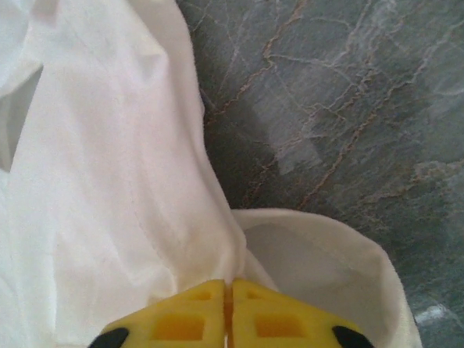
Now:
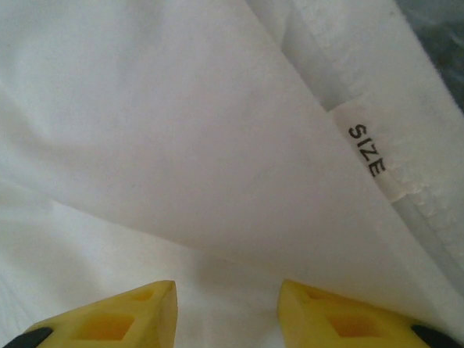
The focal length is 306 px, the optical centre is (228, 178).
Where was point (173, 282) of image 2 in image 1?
on the gripper
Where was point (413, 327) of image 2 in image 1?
on the gripper
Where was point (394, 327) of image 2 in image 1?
on the gripper
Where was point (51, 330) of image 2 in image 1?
on the gripper
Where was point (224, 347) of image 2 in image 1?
out of view
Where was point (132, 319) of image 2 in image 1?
on the gripper
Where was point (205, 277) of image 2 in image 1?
out of view
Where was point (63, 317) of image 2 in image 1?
on the gripper
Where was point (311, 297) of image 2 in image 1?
on the gripper
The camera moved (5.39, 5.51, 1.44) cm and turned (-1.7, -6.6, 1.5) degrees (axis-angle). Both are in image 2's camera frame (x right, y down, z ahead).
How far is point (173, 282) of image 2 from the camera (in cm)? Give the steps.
Match in image 1: it moves with the camera, so can't triangulate
Depth by eye ≈ 8.7 cm
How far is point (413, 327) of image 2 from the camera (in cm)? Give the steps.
Match in image 1: it moves with the camera, so can't triangulate
Depth by eye ≈ 6.2 cm
